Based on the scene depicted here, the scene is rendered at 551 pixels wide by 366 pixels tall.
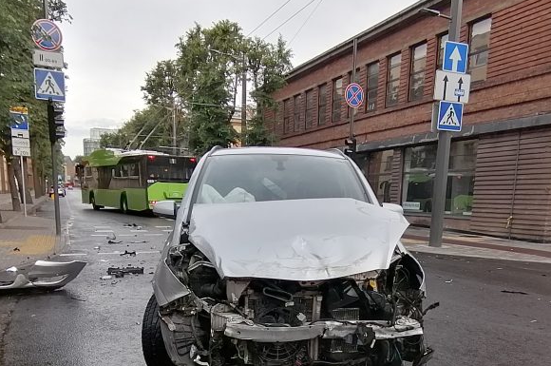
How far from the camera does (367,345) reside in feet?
8.51

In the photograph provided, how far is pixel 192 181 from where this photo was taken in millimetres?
4249

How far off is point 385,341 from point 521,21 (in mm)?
15632

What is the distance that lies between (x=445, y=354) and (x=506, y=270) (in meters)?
6.09

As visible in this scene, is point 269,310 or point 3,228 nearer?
point 269,310

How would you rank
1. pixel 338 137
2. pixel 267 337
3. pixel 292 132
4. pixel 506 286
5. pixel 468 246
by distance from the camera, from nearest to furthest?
pixel 267 337 < pixel 506 286 < pixel 468 246 < pixel 338 137 < pixel 292 132

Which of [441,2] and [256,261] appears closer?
[256,261]

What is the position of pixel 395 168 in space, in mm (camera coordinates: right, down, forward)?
(5545, -602, 20033)

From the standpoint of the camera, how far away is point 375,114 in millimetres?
21610

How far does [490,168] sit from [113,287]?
537 inches

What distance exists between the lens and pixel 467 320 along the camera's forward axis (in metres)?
5.16

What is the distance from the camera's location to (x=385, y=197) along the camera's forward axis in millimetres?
20713

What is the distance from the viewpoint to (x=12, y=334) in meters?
4.33

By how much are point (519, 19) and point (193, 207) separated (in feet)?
50.5

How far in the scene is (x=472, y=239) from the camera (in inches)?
584

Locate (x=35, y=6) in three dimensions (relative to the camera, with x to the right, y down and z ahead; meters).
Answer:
(-9.03, -6.58, 16.70)

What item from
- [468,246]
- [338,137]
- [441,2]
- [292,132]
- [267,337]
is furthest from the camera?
[292,132]

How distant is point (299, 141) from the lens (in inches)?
1119

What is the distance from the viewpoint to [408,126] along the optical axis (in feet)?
63.5

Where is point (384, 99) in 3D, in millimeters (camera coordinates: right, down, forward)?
(5229, -3956, 21209)

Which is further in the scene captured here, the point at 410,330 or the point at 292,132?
the point at 292,132

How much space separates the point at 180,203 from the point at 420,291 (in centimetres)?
260

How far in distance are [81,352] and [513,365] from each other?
13.2ft
